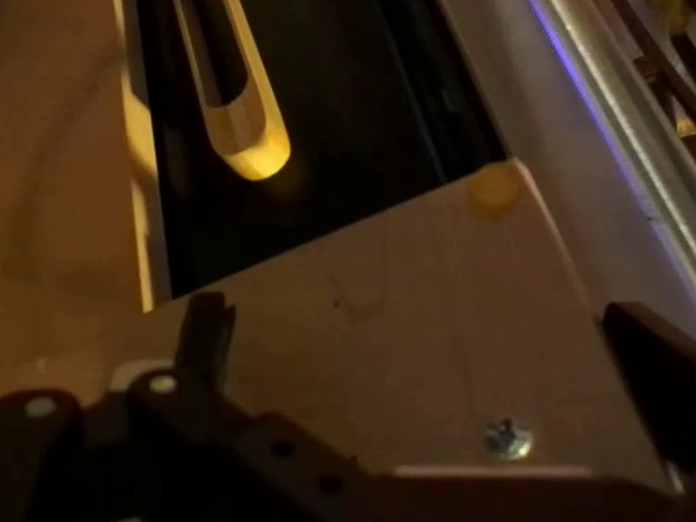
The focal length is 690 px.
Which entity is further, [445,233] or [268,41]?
[268,41]

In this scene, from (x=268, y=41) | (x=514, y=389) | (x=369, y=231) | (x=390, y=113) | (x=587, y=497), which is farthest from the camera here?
(x=268, y=41)

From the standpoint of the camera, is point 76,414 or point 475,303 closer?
point 76,414

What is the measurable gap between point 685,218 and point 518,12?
96 millimetres

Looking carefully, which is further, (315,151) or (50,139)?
(50,139)

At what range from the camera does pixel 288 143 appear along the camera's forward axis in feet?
0.878

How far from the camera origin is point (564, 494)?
0.312ft

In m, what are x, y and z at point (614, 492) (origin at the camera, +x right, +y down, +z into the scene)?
(0.036, 0.031, 0.096)

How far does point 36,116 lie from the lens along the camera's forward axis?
31.4cm

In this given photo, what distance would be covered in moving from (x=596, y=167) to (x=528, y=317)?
3.20 inches

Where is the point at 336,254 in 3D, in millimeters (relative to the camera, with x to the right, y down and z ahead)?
(-3, -2, 174)

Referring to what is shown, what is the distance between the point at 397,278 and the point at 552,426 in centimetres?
4.8

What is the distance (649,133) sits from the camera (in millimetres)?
215

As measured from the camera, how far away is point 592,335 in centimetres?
15.0

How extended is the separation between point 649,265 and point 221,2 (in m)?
0.204

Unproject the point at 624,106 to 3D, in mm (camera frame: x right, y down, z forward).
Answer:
(85, -48, 221)

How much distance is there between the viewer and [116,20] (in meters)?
0.313

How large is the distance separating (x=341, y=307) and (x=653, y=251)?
94 mm

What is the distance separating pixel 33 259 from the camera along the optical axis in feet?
0.917

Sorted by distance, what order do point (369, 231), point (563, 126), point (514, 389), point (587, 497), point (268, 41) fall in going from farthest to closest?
1. point (268, 41)
2. point (563, 126)
3. point (369, 231)
4. point (514, 389)
5. point (587, 497)

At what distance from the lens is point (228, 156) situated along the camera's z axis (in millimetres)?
255

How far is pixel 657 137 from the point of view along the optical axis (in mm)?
214

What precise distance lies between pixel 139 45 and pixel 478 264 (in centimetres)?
22.6
